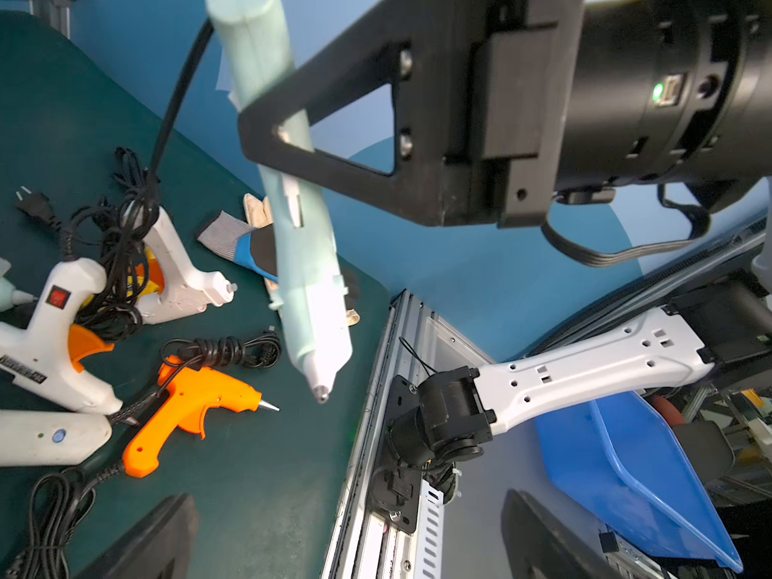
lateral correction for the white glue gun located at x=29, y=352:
left
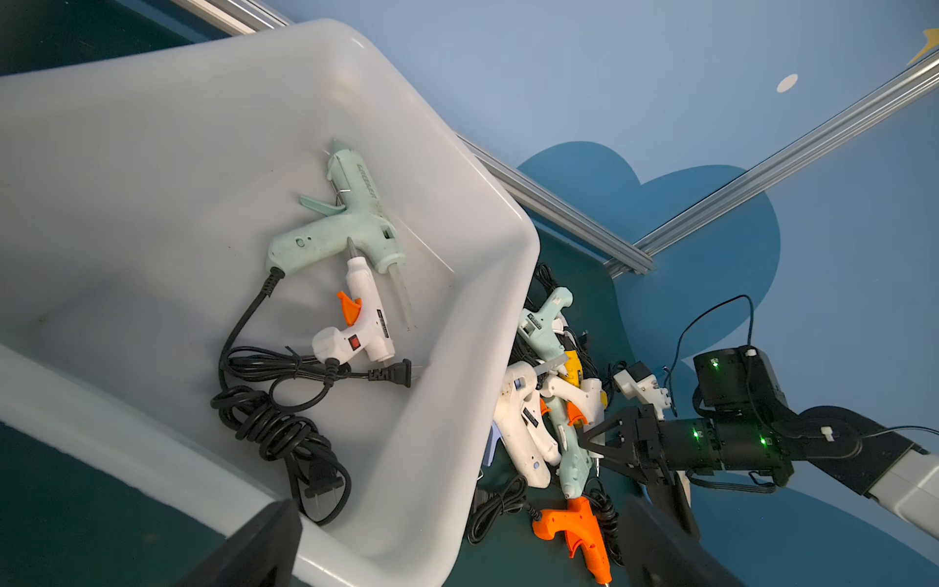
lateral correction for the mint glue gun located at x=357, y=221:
left
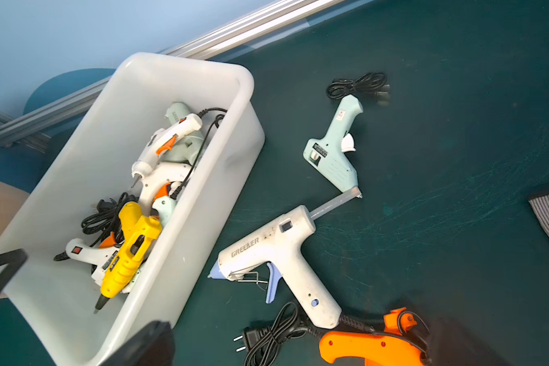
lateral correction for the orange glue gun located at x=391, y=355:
right
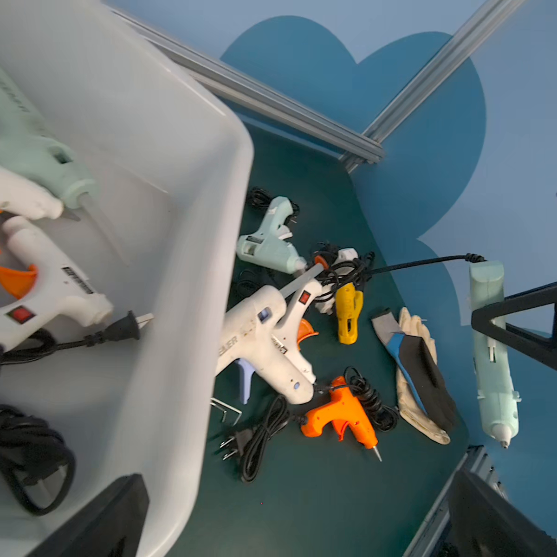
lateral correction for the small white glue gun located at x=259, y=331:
left
